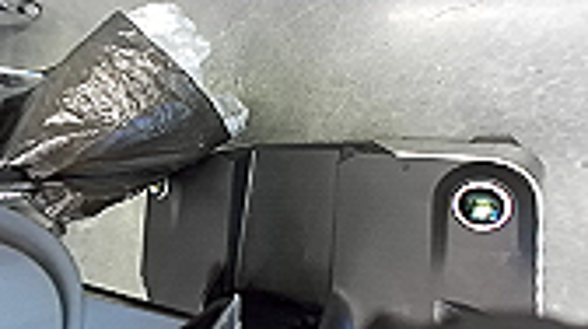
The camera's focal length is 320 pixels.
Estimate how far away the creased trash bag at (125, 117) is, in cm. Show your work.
Actual span ≈ 27.2 cm
Edge pixels: (36, 199), (181, 67)
Apparent span = √((181 − 36)² + (199 − 67)²) = 196 px
Depth = focal length × actual span / apparent span = 320 × 27.2 / 196 = 44.4 cm
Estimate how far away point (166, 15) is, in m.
0.467
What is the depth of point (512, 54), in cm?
55.4
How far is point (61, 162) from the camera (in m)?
0.424
